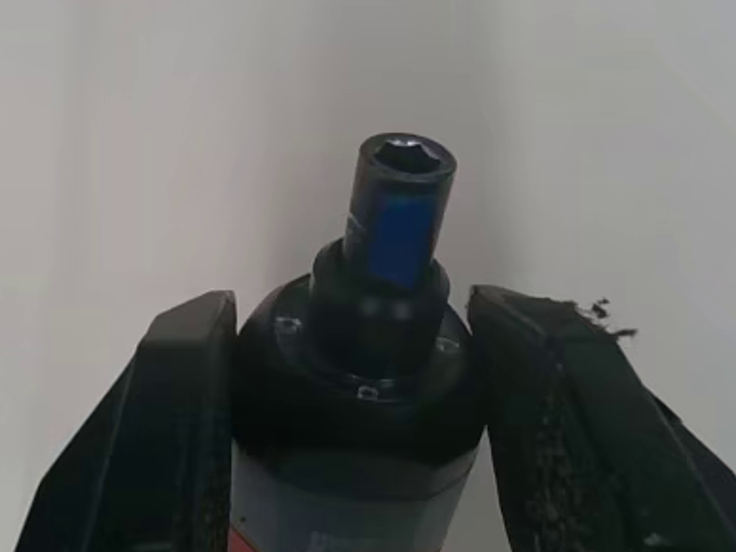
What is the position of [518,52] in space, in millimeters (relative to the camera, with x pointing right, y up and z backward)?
(39, 58, -196)

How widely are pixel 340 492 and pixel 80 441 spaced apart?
0.031 metres

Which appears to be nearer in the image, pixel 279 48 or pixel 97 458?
pixel 97 458

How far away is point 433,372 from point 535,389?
12mm

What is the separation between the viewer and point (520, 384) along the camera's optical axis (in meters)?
0.083

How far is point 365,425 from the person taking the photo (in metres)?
0.082

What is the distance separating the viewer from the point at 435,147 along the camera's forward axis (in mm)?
82

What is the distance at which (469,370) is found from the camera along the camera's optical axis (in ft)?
0.286

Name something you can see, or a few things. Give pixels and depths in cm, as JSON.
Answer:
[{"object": "electric screwdriver", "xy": [359, 435], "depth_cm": 8.2}]

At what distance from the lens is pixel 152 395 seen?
71mm

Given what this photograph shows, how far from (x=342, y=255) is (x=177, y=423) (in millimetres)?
27

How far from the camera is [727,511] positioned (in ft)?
0.220

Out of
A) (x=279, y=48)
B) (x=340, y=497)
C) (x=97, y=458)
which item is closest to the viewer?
(x=97, y=458)

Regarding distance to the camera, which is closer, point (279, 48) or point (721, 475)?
point (721, 475)

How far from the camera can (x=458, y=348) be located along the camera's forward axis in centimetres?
8.8

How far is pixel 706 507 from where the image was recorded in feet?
0.218

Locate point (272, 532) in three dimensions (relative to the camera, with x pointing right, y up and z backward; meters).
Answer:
(-0.012, -0.031, -0.092)
